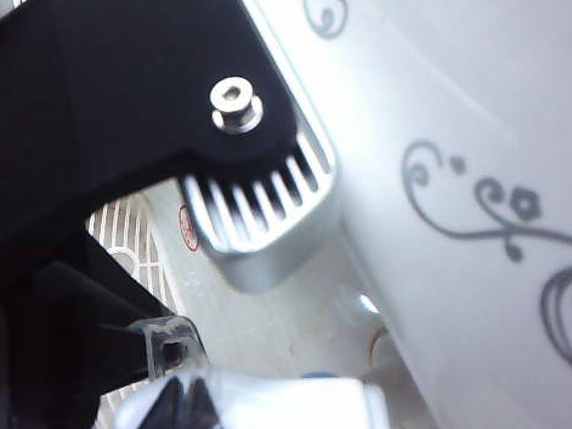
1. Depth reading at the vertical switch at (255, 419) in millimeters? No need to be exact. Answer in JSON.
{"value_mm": 100}
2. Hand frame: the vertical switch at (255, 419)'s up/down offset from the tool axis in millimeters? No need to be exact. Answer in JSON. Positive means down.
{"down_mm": 9}
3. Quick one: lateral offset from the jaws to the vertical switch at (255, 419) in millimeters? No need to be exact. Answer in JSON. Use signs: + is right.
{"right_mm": 13}
